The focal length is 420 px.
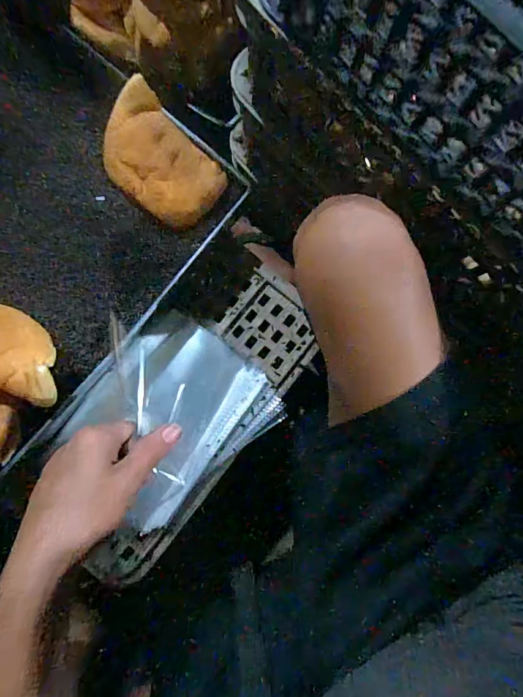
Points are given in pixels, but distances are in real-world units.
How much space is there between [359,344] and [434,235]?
0.601 feet

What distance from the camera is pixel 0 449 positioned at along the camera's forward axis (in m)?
0.410

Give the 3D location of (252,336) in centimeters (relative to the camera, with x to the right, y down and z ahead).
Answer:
(-1.2, -1.5, 52.3)

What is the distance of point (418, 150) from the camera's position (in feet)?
1.249

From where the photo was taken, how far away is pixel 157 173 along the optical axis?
1.520ft

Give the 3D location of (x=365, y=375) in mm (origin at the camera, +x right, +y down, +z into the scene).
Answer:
(81, 21, 328)

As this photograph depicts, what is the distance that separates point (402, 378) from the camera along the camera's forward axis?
315mm

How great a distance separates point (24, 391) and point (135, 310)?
14.8cm

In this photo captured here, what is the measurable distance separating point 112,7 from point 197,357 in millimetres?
525

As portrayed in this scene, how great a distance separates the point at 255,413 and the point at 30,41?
1.801ft

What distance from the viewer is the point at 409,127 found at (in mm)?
372

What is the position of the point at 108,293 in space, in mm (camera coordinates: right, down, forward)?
(-174, -63, 477)

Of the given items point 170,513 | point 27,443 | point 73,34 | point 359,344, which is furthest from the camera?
point 73,34

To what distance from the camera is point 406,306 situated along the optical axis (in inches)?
12.20

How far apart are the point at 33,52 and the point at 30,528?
22.90 inches

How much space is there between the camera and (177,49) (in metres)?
0.591

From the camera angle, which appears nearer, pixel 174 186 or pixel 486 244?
pixel 486 244

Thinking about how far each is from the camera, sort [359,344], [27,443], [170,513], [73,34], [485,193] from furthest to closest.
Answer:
[73,34] > [170,513] > [27,443] > [485,193] > [359,344]

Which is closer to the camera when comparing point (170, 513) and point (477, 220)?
point (477, 220)

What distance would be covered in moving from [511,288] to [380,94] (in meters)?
0.220

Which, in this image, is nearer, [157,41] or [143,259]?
[143,259]

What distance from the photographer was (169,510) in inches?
18.43

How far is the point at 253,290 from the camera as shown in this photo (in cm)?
52.8
